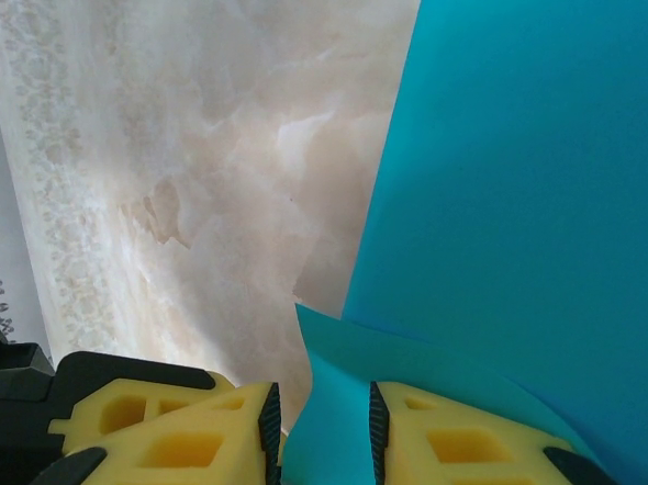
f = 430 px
Q: Please tell me the depth of the paper located at (521,169) as seen from the camera. (in m)
A: approx. 0.066m
Q: Please tell me the depth of the point at (223,406) as seen from the camera. (in m)
A: approx. 0.080m
Q: Please tell me the depth of the point at (531,416) as seen from the camera. (in m)
A: approx. 0.071m
Q: Please tell me the depth of the point at (122,1) as seen from the camera. (in m)
A: approx. 0.168m
